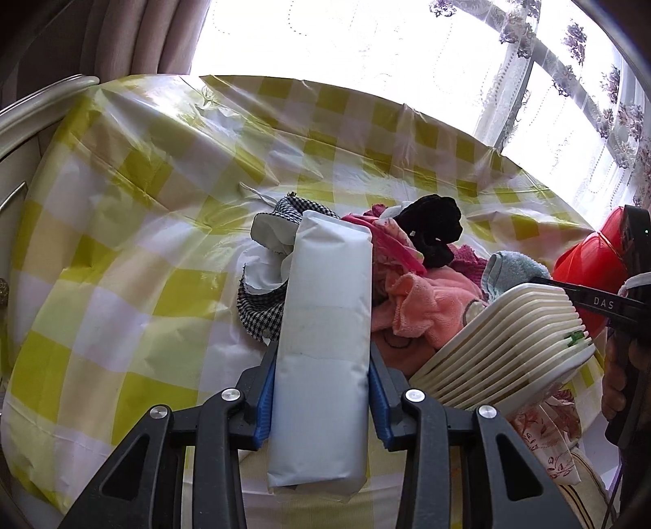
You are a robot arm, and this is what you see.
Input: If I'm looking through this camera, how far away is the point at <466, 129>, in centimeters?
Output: 46.3 centimeters
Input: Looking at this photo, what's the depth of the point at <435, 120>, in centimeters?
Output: 43.3 centimeters
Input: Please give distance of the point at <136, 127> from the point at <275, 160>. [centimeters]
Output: 22.4 centimeters
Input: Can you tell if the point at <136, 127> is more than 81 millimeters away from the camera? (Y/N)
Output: Y
